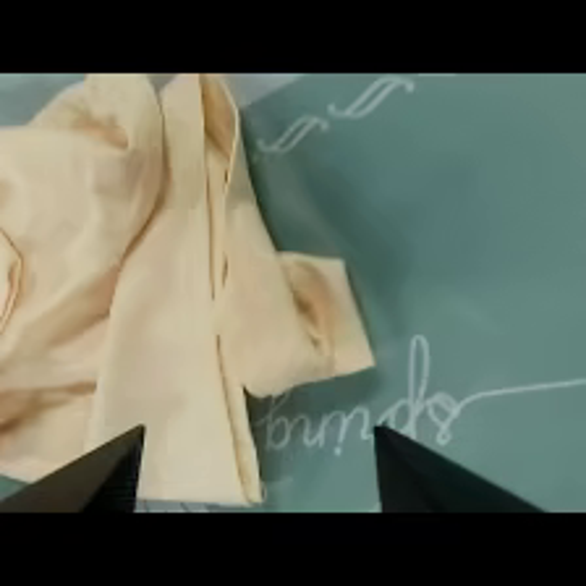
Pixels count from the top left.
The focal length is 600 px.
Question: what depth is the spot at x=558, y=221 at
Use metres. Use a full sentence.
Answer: From where the picture was taken, the spot at x=558, y=221 is about 0.194 metres away.

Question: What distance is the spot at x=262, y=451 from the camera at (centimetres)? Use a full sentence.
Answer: The camera is separated from the spot at x=262, y=451 by 29.4 centimetres.

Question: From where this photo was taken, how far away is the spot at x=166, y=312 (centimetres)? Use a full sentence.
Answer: The distance from the camera to the spot at x=166, y=312 is 28.0 centimetres.

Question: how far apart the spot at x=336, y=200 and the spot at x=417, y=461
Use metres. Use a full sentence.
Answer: The spot at x=336, y=200 and the spot at x=417, y=461 sit about 0.114 metres from each other.

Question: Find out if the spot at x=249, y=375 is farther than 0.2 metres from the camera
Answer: Yes.

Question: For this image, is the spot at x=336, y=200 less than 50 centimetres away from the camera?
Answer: Yes.

